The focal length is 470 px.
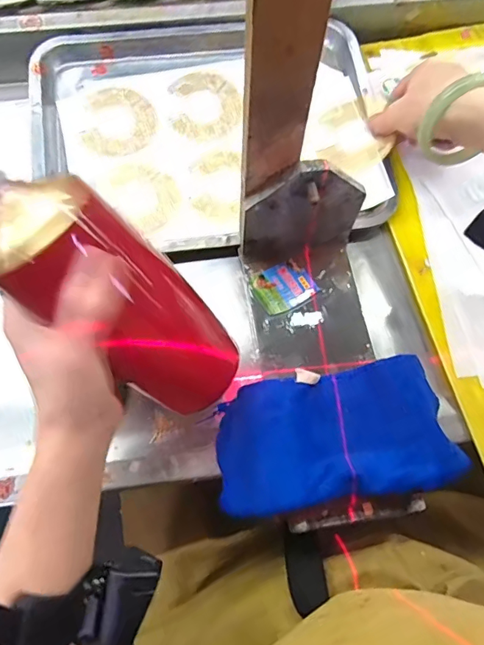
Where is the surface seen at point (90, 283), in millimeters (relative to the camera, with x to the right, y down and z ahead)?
(-81, -21, 251)

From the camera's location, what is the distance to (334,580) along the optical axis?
1.234 ft

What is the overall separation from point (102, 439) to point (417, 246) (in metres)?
0.34

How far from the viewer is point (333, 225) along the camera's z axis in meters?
0.41

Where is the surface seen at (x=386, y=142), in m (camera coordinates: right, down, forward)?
(0.143, -0.178, 0.467)

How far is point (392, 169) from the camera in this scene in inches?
18.70

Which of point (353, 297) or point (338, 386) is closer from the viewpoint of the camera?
point (338, 386)

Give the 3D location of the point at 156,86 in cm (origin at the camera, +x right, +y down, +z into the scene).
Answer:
(-9.2, -25.5, 51.1)

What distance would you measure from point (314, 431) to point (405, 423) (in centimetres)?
6.8

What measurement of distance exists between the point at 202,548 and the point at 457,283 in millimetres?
357

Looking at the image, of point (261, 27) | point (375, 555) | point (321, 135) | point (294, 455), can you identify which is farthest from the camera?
point (321, 135)

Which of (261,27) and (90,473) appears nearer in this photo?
(261,27)

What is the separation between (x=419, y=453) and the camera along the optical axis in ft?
1.12

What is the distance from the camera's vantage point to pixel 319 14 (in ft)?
0.76

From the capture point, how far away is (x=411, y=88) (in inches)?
16.24

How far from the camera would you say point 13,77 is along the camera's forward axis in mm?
530

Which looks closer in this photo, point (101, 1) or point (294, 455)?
point (294, 455)

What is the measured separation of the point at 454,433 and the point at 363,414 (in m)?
0.11

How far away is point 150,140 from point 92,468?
1.106 ft

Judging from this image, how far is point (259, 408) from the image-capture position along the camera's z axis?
364 mm

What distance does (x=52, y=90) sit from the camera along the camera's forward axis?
490 millimetres

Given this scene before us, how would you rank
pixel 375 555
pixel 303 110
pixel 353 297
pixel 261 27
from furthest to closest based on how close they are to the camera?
pixel 353 297 > pixel 375 555 > pixel 303 110 > pixel 261 27

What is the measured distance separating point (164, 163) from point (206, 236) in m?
0.10
